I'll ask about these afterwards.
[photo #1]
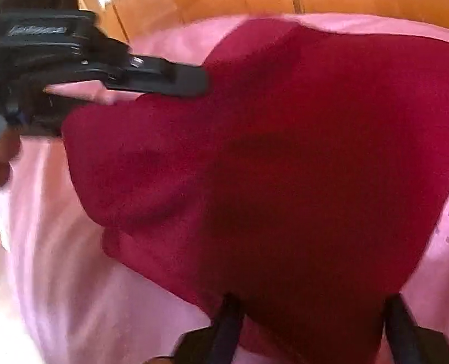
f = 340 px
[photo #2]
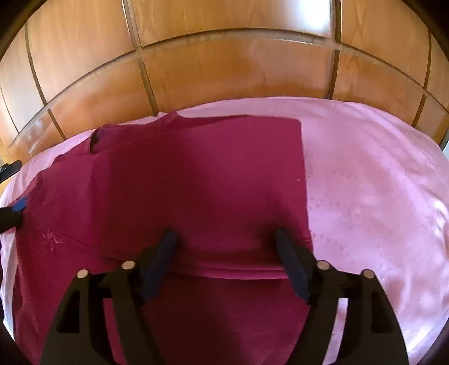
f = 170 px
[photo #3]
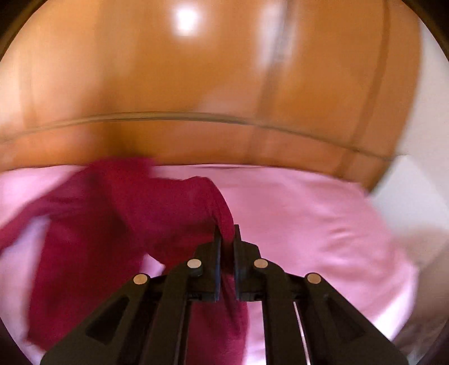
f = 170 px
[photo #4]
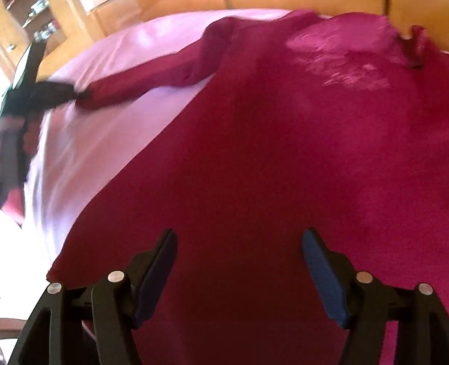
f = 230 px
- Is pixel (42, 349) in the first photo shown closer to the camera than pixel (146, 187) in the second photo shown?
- No.
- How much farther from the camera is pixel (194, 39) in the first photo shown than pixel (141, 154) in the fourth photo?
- 44 centimeters.
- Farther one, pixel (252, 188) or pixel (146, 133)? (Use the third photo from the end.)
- Pixel (146, 133).
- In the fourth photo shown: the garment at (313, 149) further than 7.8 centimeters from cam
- Yes.
